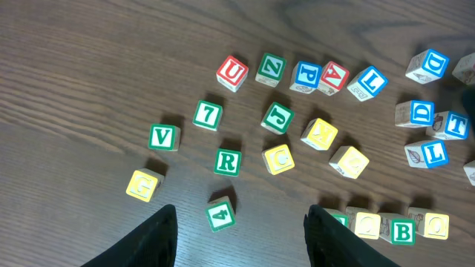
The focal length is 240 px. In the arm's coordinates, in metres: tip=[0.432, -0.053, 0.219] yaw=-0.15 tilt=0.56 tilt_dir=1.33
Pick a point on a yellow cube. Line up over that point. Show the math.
Yellow cube: at (277, 156)
Spot straight below the gripper: (229, 177)
Error right in the picture ≈ 0.058 m
Error up in the picture ≈ 0.026 m
Picture right, in the arm's axes = (cos(yaw), sin(yaw)) = (cos(-0.15), sin(-0.15)) = (0.989, -0.149)
Picture up, in the arm's axes = (-sin(yaw), cos(yaw)) = (0.149, 0.989)
Move = error right × picture right + error up × picture up = 0.058 × (0.989, -0.149) + 0.026 × (0.149, 0.989) = (0.061, 0.017) m
Target = tip + move = (0.432, -0.053) + (0.061, 0.017) = (0.493, -0.036) m
Distance to move = √(0.061² + 0.017²) = 0.063 m
Lined up already (within 0.02 m)? 0.063 ≥ 0.02, so no
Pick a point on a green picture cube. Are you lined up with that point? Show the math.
Green picture cube: at (226, 163)
Spot straight below the gripper: (229, 177)
Error right in the picture ≈ -0.004 m
Error up in the picture ≈ 0.018 m
Picture right, in the arm's axes = (cos(yaw), sin(yaw)) = (cos(-0.15), sin(-0.15)) = (0.989, -0.149)
Picture up, in the arm's axes = (-sin(yaw), cos(yaw)) = (0.149, 0.989)
Move = error right × picture right + error up × picture up = -0.004 × (0.989, -0.149) + 0.018 × (0.149, 0.989) = (-0.001, 0.018) m
Target = tip + move = (0.432, -0.053) + (-0.001, 0.018) = (0.431, -0.035) m
Distance to move = √((-0.001)² + 0.018²) = 0.018 m
Lined up (within 0.02 m)? 0.018 < 0.02, so yes
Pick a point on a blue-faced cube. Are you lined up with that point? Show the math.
Blue-faced cube: at (429, 63)
Spot straight below the gripper: (229, 177)
Error right in the picture ≈ 0.255 m
Error up in the picture ≈ 0.147 m
Picture right, in the arm's axes = (cos(yaw), sin(yaw)) = (cos(-0.15), sin(-0.15)) = (0.989, -0.149)
Picture up, in the arm's axes = (-sin(yaw), cos(yaw)) = (0.149, 0.989)
Move = error right × picture right + error up × picture up = 0.255 × (0.989, -0.149) + 0.147 × (0.149, 0.989) = (0.274, 0.107) m
Target = tip + move = (0.432, -0.053) + (0.274, 0.107) = (0.706, 0.054) m
Distance to move = √(0.274² + 0.107²) = 0.294 m
Lined up (within 0.02 m)? 0.294 ≥ 0.02, so no
